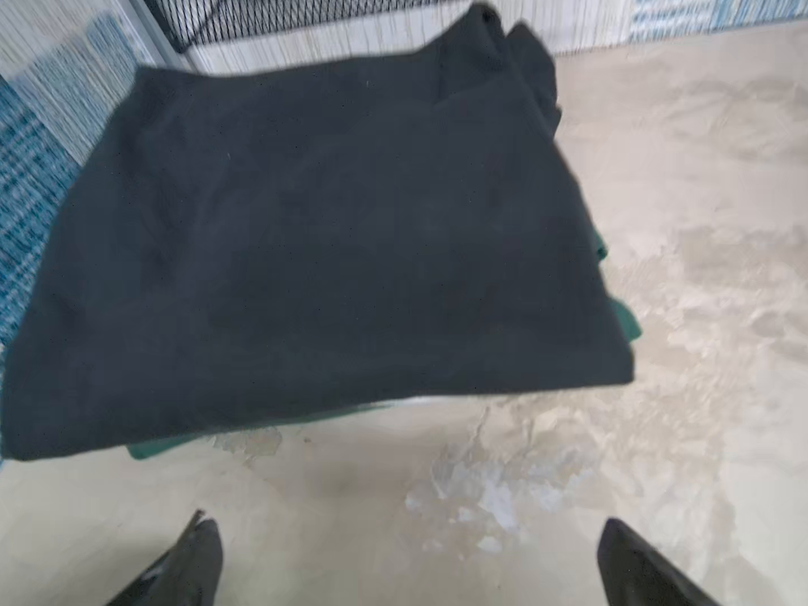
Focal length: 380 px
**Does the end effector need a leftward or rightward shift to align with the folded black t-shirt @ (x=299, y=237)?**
Should be left.

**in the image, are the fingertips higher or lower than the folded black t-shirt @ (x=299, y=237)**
The fingertips are lower in the image.

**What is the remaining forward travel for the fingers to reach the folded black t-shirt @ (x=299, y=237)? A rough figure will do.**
13 cm more.

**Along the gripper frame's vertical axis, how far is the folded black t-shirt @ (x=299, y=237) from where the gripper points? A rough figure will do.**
Go 4 cm up.

